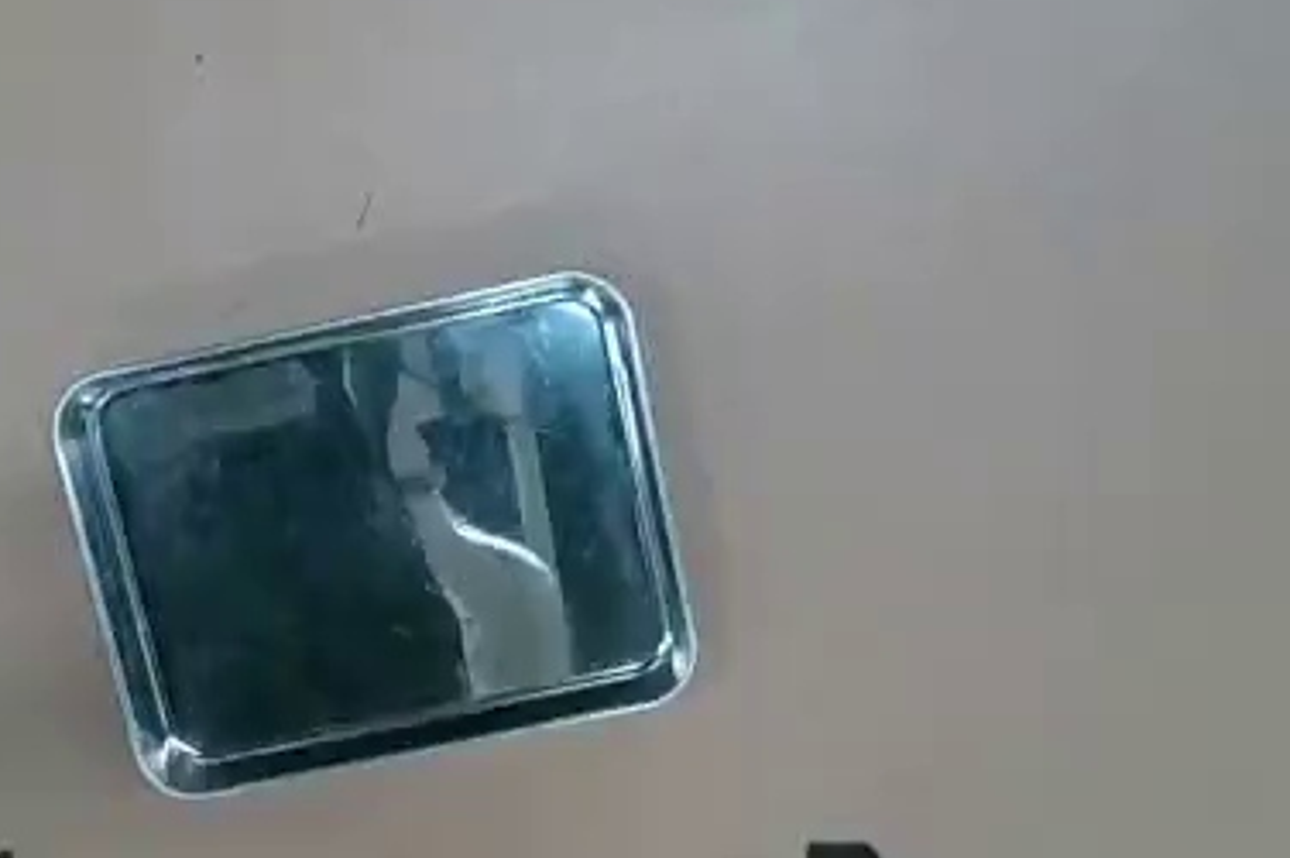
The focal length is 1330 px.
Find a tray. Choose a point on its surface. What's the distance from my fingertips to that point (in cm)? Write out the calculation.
Where the fingertips would meet: pixel (425, 856), depth ≈ 15.6 cm
Tray: pixel (375, 526), depth ≈ 61.1 cm
Ahead = object depth - fingertip depth = 61.1 - 15.6 = 45.5 cm
Right of the fingertips ≈ -4.8 cm
Down from the fingertips ≈ 0.8 cm
Distance = sqrt(ahead^2 + right^2 + down^2) = sqrt(45.5^2 + (-4.8)^2 + 0.8^2) = 45.8 cm
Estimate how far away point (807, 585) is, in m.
0.623
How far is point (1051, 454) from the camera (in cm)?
61.5
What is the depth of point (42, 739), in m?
0.633
